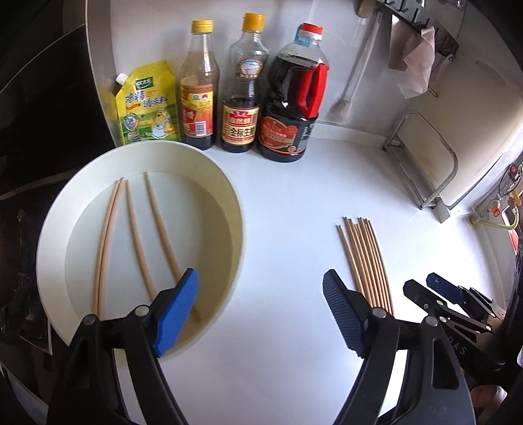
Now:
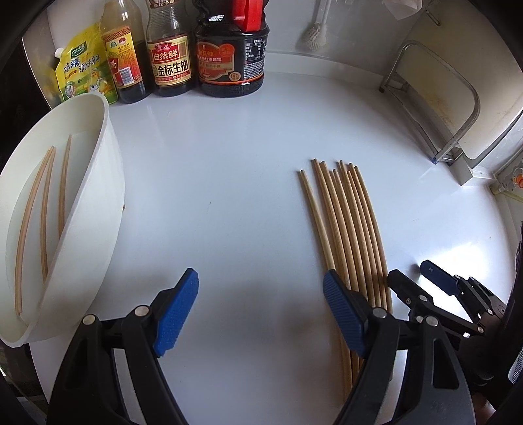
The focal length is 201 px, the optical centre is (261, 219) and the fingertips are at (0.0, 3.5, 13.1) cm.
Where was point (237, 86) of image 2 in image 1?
[291, 155]
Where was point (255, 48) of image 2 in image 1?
[309, 129]
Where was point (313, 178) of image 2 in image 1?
[345, 230]
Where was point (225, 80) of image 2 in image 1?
[284, 150]
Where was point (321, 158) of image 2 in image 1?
[349, 216]
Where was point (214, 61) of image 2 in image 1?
[279, 136]
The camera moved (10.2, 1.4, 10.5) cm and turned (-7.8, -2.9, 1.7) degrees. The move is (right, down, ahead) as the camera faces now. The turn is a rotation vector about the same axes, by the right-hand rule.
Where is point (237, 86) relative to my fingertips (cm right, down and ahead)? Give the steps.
Same point in image 1: (291, 155)
Lens distortion: too large to triangulate
Depth ≈ 22.9 cm
Right of the camera ≈ -3.2 cm
Down from the camera ≈ -18.1 cm
From the fingertips = (right, down, depth) - fingertips = (-3.2, -18.1, 22.9) - (0.0, 3.5, 13.1) = (-3.2, -21.6, 9.8) cm
Between the fingers? no
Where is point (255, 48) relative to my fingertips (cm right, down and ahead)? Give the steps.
Same point in image 1: (309, 129)
Lens distortion: too large to triangulate
Depth ≈ 18.3 cm
Right of the camera ≈ -0.7 cm
Down from the camera ≈ -21.3 cm
From the fingertips = (right, down, depth) - fingertips = (-0.7, -21.3, 18.3) - (0.0, 3.5, 13.1) = (-0.7, -24.8, 5.2) cm
Between the fingers? no
